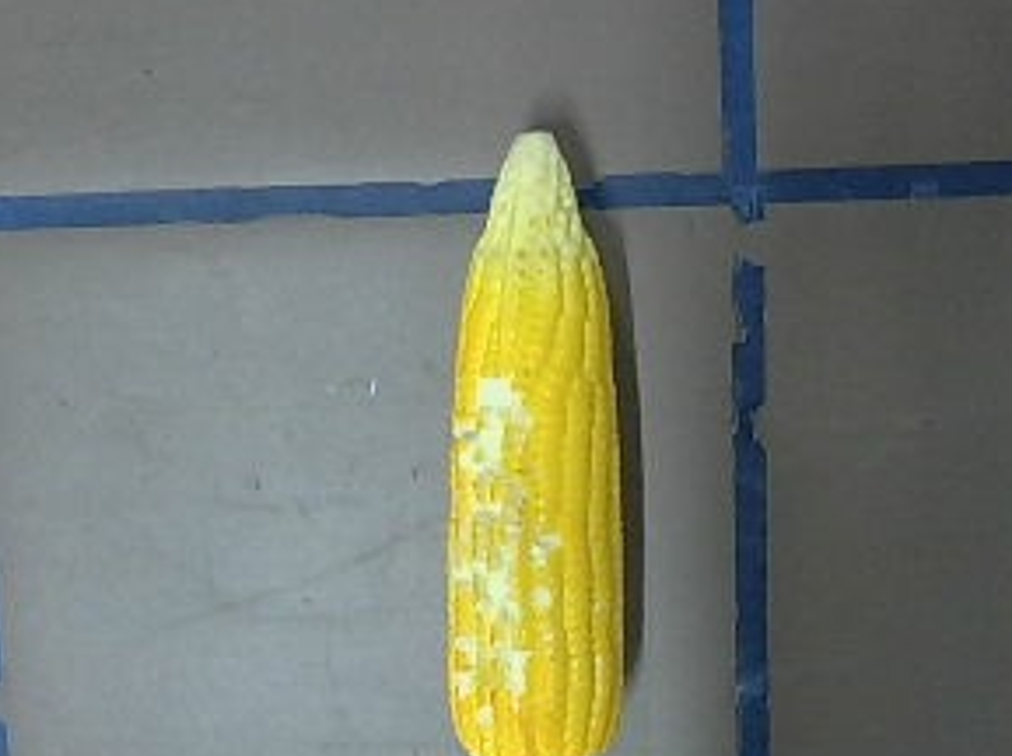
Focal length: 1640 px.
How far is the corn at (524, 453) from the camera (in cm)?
45.7
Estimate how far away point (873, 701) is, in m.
0.517
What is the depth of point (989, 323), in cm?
48.9
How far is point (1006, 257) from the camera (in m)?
0.484
